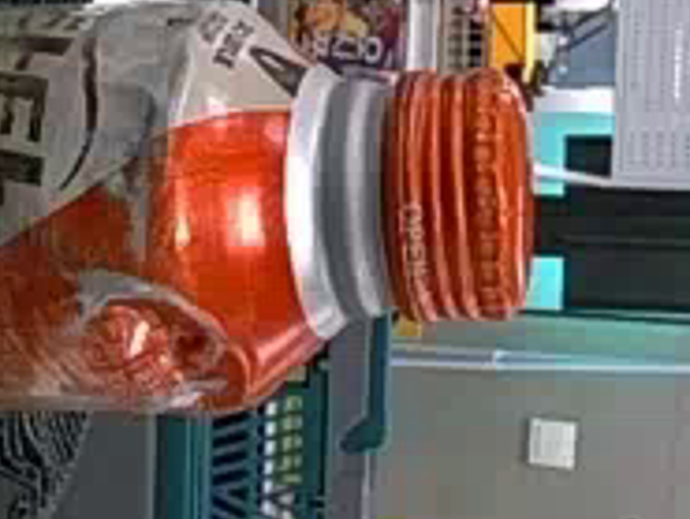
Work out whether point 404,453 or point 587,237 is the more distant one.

Point 404,453

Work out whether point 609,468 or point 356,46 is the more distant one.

Point 609,468

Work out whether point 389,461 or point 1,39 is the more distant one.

Point 389,461

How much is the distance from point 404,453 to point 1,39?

2.35 meters

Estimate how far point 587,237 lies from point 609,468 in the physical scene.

1.03 meters

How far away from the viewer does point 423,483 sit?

2.37 meters

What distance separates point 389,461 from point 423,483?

0.12 meters

